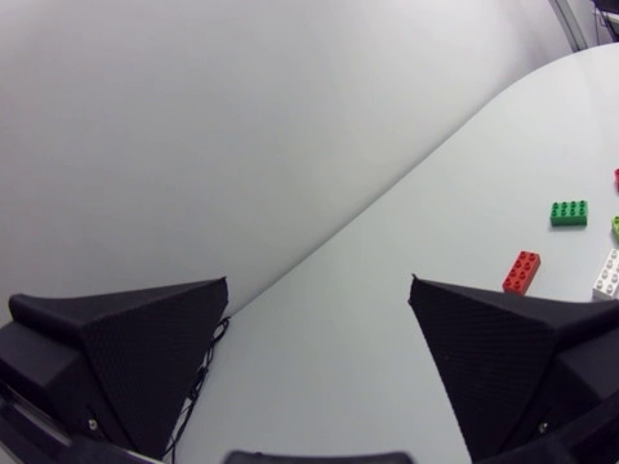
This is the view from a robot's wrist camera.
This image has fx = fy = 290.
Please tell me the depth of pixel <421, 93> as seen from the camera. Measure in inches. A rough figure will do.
30
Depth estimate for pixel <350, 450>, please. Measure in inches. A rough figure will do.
12
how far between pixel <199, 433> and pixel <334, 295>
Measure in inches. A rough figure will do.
18
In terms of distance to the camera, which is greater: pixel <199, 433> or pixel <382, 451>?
pixel <199, 433>
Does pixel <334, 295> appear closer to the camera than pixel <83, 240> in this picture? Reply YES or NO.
YES.
